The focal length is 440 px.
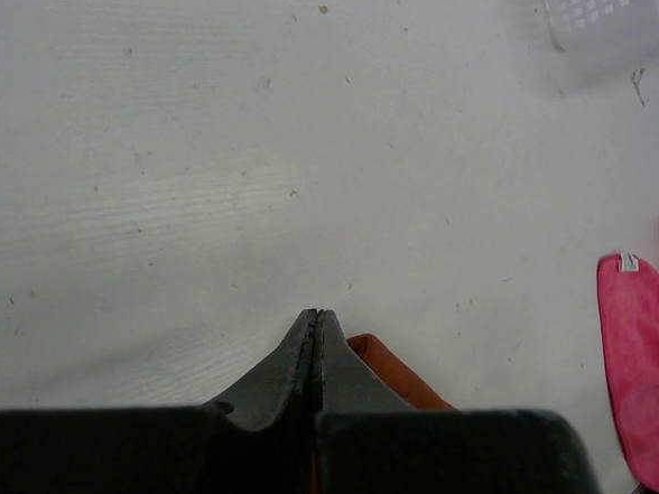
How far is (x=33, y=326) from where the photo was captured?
0.197 metres

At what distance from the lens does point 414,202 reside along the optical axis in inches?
12.45

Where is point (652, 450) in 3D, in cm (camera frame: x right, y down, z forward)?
(35.7, 22.5, 46.7)

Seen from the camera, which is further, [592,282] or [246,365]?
[592,282]

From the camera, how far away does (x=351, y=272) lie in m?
0.285

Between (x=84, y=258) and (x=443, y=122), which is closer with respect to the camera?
(x=84, y=258)

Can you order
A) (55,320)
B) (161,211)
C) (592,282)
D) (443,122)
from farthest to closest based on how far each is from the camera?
1. (592,282)
2. (443,122)
3. (161,211)
4. (55,320)

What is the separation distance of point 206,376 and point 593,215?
41.3 centimetres

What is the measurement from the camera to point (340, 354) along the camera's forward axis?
0.101m

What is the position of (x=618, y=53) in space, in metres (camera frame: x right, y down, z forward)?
(0.335, -0.225, 0.490)

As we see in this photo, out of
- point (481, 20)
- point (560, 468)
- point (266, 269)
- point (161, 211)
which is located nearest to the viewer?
point (560, 468)

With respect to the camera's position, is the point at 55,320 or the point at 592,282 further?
the point at 592,282

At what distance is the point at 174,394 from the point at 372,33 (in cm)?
26.4

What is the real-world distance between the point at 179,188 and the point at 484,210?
0.242 m

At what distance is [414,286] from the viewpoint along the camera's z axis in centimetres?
31.3

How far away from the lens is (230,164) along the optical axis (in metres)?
0.247

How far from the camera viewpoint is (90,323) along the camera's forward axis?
20.8 cm

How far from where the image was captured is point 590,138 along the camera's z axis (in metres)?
0.449

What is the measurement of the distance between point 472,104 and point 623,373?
0.335 meters

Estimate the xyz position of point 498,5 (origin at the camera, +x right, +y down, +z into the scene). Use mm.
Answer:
(150, -216, 379)

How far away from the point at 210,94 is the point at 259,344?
0.143m

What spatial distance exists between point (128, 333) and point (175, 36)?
15.7cm

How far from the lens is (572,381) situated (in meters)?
0.411
